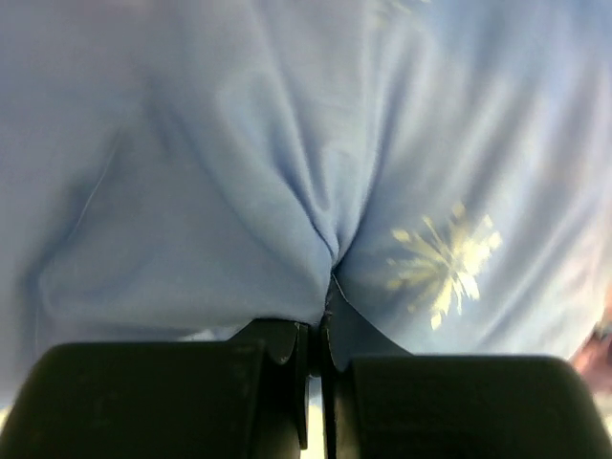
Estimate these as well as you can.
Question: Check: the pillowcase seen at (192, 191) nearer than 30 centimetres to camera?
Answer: yes

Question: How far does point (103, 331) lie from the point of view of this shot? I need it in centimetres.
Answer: About 10.2 centimetres.

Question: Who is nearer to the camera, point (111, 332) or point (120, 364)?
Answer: That's point (120, 364).

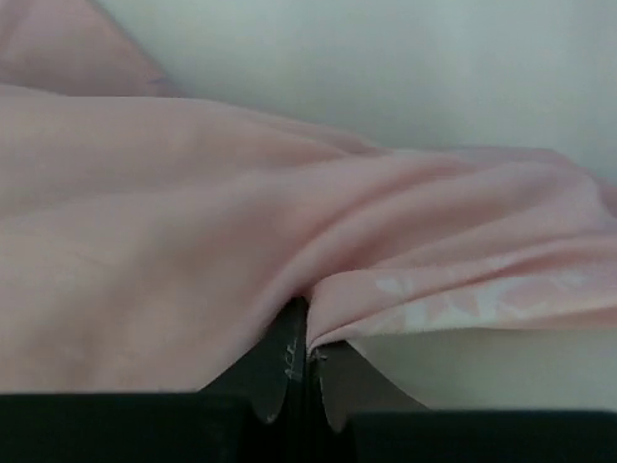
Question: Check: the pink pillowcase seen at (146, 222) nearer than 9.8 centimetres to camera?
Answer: no

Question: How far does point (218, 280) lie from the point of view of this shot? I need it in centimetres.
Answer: About 15.7 centimetres.

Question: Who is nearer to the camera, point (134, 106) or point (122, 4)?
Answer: That's point (134, 106).

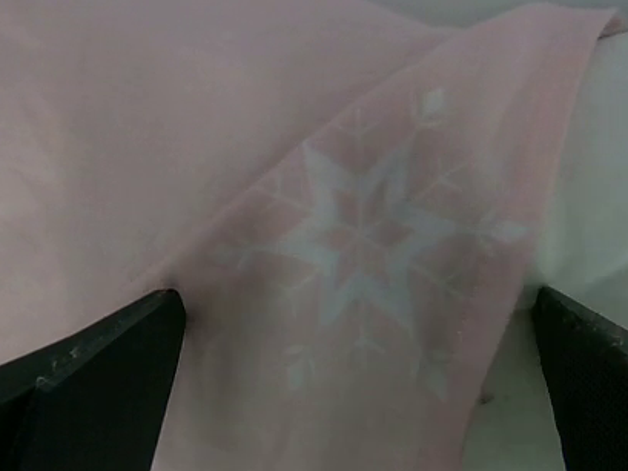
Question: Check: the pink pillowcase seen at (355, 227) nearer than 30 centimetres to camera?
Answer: yes

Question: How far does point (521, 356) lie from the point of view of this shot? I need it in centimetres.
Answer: About 14.0 centimetres.

